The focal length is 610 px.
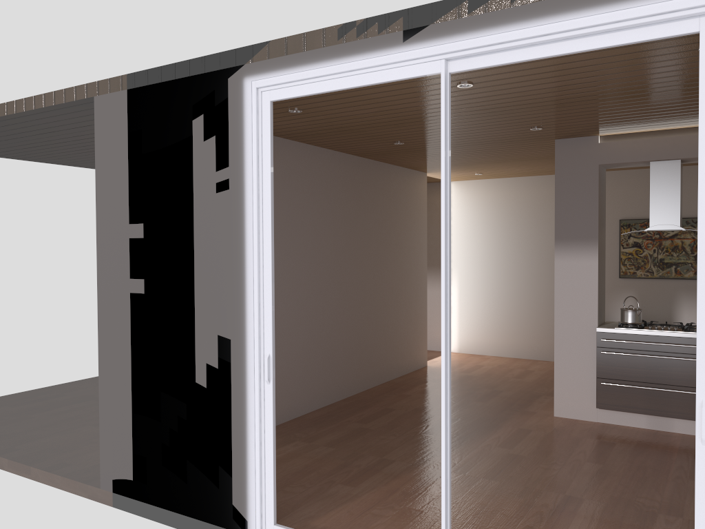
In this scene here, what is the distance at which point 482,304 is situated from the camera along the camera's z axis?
30.8 ft

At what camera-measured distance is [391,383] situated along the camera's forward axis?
295 inches

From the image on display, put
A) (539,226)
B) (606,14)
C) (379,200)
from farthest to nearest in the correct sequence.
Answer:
(539,226) → (379,200) → (606,14)

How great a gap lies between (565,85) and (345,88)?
1.64 metres

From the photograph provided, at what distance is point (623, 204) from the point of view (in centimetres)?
832

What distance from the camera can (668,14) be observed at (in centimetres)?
236

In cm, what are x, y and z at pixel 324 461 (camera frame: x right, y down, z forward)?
(-22, 153, 475)

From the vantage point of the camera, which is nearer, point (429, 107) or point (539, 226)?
point (429, 107)

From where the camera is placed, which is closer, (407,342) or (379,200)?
(379,200)

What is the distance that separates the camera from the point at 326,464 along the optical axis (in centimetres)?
469

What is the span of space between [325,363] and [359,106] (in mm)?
2945

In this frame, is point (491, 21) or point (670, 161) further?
point (670, 161)

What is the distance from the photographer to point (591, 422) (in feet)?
18.9

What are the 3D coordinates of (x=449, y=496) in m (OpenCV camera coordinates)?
(0.46, 1.11, 2.92)

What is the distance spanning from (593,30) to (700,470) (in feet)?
5.89

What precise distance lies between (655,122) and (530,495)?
3.23m

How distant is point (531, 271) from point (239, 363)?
6.40 meters

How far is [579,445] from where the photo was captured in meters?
5.11

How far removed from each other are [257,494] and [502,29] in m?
2.75

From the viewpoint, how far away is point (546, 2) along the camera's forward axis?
8.44 ft

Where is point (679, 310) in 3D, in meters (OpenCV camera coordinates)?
(4.29, 0.60, 8.00)

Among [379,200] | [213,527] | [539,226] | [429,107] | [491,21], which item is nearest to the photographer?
[491,21]

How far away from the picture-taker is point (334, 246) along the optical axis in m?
6.55
